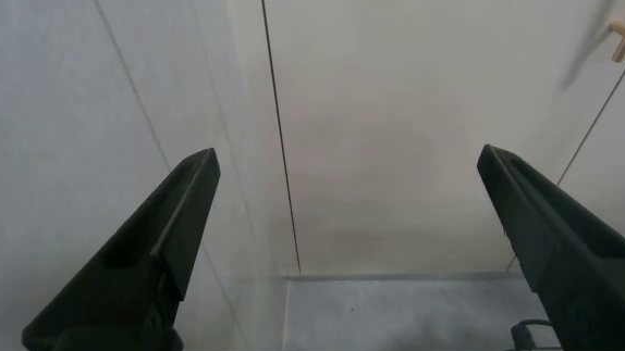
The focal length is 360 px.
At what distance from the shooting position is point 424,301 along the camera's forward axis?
70.9cm

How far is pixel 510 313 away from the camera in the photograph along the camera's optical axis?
0.692 m

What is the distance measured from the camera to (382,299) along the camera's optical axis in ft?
2.333

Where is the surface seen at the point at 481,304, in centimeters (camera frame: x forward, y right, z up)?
(70.4, 34.2, -26.2)

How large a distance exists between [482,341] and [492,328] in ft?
0.113

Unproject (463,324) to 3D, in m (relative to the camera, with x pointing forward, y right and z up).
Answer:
(0.681, 0.295, -0.291)

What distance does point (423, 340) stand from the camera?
26.10 inches

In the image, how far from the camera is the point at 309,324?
0.683 meters

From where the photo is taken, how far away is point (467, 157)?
1.525 ft

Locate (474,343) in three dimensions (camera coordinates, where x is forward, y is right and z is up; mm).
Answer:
(662, 307, -321)

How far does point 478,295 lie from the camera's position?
715 millimetres

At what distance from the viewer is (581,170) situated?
1.447 ft

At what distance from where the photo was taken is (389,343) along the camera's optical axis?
0.659m
